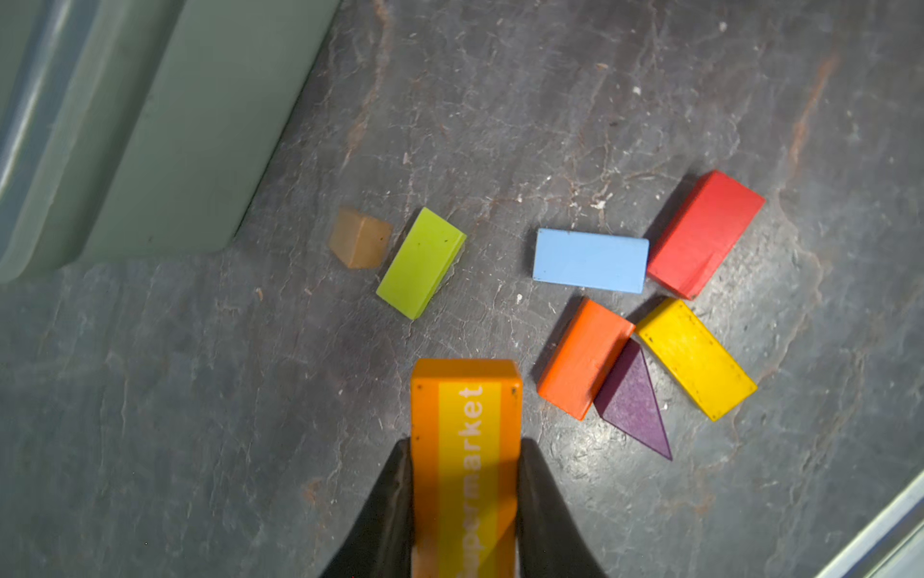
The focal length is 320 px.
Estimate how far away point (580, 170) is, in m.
0.195
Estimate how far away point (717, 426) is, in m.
0.188
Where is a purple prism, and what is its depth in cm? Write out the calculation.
Position in the image: (627, 404)
Edges: (600, 415), (656, 399)
Size in pixels = √((656 - 600)² + (415 - 399)²) = 58 px
Physical size ≈ 2.9 cm
Distance from the camera = focal length · physical size / size in pixels = 320 · 2.9 / 58 = 16.0 cm
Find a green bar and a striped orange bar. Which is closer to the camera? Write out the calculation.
Green bar: pixel (431, 245), depth ≈ 19.7 cm
Striped orange bar: pixel (467, 394), depth ≈ 8.3 cm
Comparison: 8.3 < 19.7
Answer: striped orange bar
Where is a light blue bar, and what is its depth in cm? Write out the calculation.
Position in the image: (582, 259)
Edges: (535, 253), (645, 266)
Size in pixels = √((645 - 535)² + (266 - 253)²) = 111 px
Physical size ≈ 6.0 cm
Distance from the camera = focal length · physical size / size in pixels = 320 · 6.0 / 111 = 17.3 cm
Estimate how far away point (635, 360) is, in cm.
16.7
